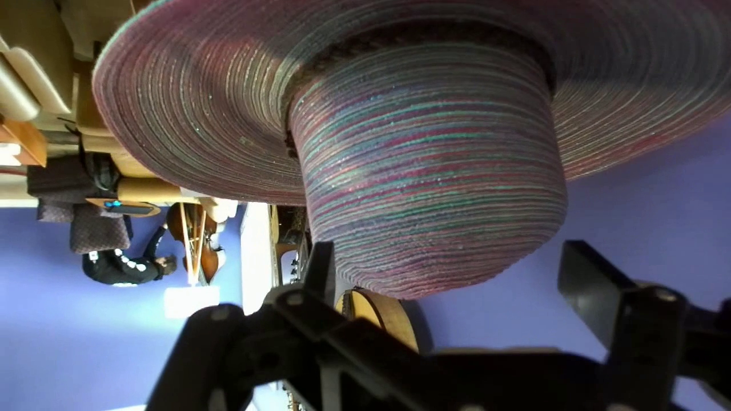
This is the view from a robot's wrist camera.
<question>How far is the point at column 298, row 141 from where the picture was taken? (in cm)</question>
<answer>23.4 centimeters</answer>
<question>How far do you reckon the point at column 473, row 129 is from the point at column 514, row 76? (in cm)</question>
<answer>3.9 centimeters</answer>
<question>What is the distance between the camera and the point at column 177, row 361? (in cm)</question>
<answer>9.0 centimeters</answer>
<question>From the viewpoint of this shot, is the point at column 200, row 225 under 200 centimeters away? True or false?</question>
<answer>false</answer>
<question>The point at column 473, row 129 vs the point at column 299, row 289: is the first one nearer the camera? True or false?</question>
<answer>false</answer>
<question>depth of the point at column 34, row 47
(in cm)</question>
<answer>173.2 centimeters</answer>
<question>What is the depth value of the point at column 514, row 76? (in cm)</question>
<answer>20.0 centimeters</answer>
